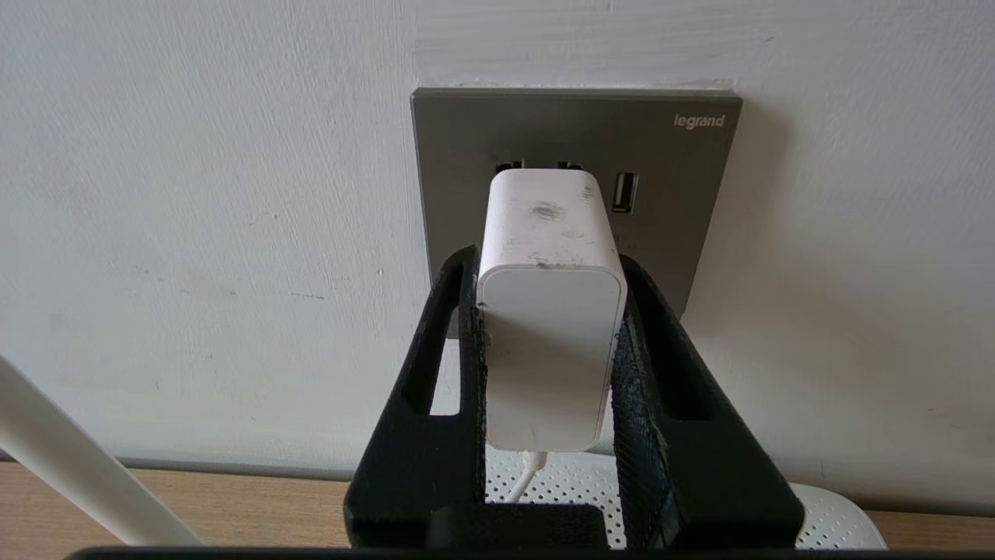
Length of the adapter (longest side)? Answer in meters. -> I'd guess 0.072 metres.
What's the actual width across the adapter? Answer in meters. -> Roughly 0.029 metres.
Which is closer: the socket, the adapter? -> The adapter is in front.
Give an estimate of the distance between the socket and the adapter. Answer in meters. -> They're about 0.063 metres apart.
